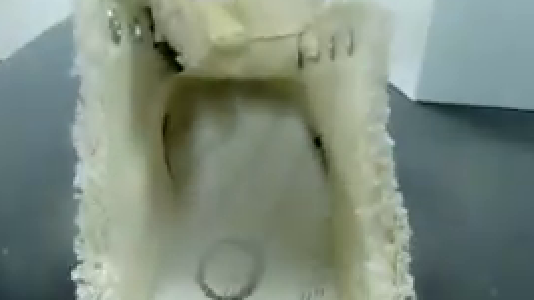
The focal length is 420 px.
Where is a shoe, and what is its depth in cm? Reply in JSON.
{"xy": [245, 299], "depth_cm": 13.2}
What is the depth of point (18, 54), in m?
0.397
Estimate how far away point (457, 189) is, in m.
0.222
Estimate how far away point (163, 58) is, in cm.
16.6
